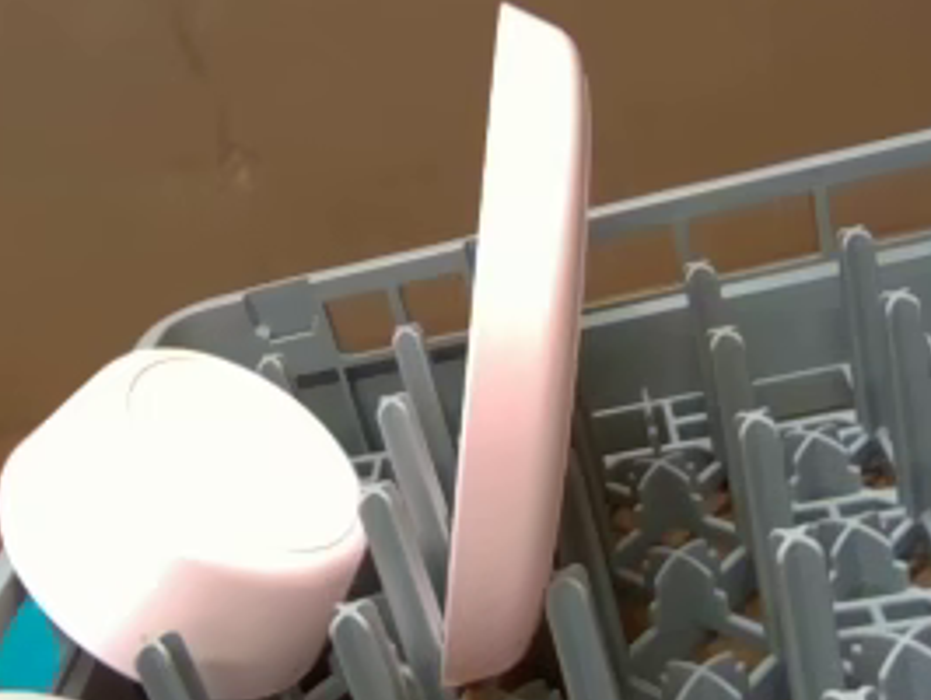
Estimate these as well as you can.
the plate at pixel 523,344 width across (cm): 2
the plate at pixel 523,344 measured length (cm): 15
range to the plate at pixel 523,344 (cm): 23
